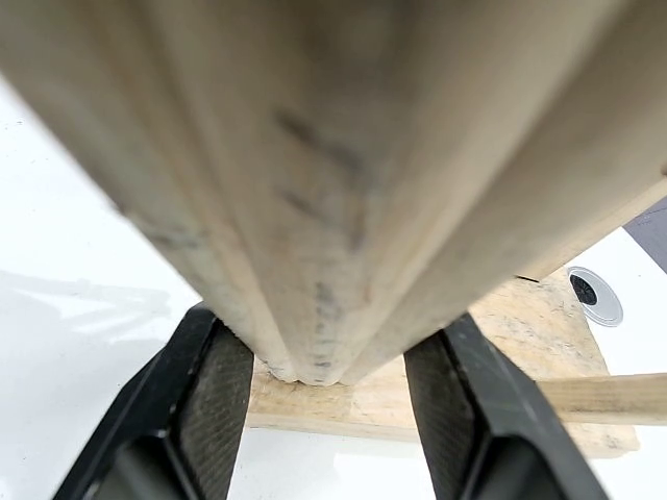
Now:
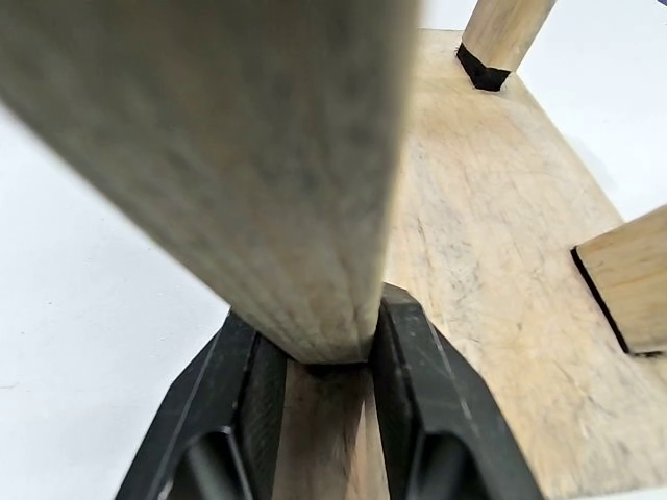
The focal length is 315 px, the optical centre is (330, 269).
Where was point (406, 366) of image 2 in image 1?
on the gripper
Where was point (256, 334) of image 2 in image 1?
on the gripper
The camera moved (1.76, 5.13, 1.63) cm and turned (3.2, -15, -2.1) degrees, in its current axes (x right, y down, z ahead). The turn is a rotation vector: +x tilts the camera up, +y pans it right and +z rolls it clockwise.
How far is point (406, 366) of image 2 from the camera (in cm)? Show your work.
Same point in image 1: it moves with the camera, so can't triangulate
Depth ≈ 5.8 cm
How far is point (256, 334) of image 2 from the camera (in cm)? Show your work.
Same point in image 1: it moves with the camera, so can't triangulate
Depth ≈ 6.5 cm
